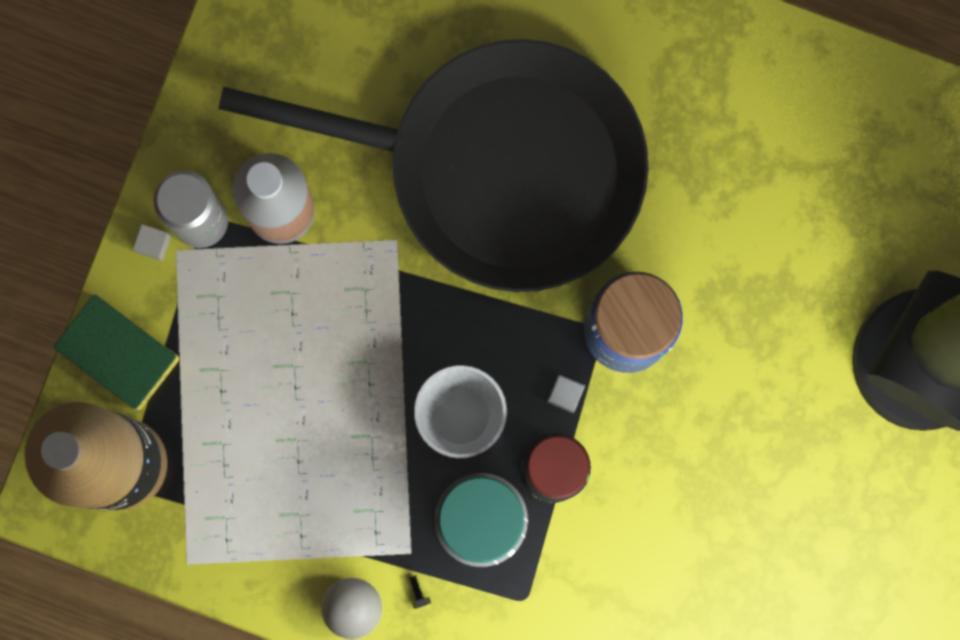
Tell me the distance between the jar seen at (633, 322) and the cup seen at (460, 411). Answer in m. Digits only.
0.22
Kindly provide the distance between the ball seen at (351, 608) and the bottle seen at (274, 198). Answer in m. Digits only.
0.38
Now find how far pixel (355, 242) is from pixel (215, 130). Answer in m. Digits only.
0.17
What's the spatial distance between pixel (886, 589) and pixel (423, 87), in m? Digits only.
0.64
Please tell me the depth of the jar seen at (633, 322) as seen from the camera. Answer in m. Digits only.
1.95
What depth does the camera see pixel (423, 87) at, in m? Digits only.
2.07
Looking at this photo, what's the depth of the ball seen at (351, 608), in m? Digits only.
2.01
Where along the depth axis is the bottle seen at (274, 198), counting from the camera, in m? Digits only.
1.95
